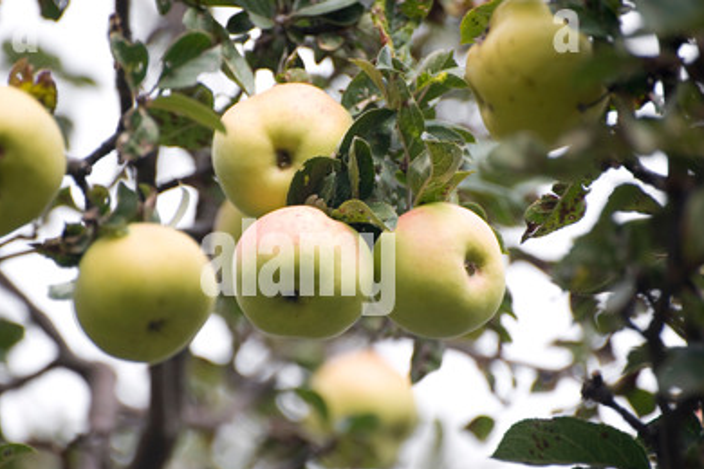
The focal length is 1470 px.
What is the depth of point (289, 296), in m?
0.789
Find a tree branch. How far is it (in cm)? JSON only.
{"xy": [152, 448], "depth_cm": 111.3}
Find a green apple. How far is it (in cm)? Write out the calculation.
Position in the image: (275, 143)
Endpoints: (224, 190), (327, 94)
Apparent size = sqrt((327 - 224)^2 + (190 - 94)^2) = 141 px
Real size ≈ 7.9 cm
Depth = focal length * real size / apparent size = 1470 * 7.9 / 141 = 82.4 cm
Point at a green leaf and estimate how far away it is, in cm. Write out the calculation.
Position in the image: (571, 444)
Endpoints: (502, 439), (645, 451)
Apparent size = sqrt((645 - 502)^2 + (451 - 439)^2) = 144 px
Real size ≈ 7.7 cm
Depth = focal length * real size / apparent size = 1470 * 7.7 / 144 = 78.6 cm
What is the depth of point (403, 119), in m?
0.817
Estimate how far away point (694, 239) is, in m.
0.589
